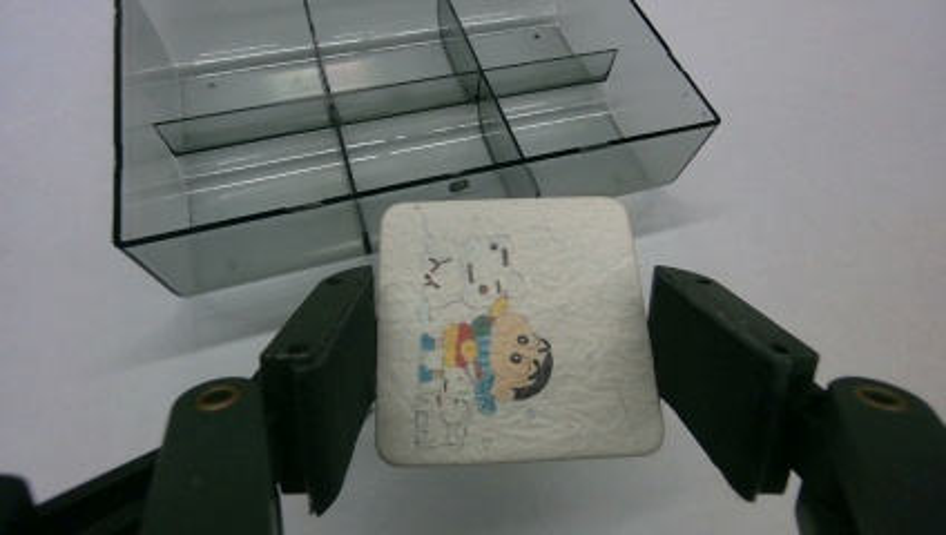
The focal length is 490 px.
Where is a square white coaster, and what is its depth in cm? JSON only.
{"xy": [516, 362], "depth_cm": 9.1}
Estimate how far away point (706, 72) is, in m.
0.25
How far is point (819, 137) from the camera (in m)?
0.23
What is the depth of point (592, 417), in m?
0.09
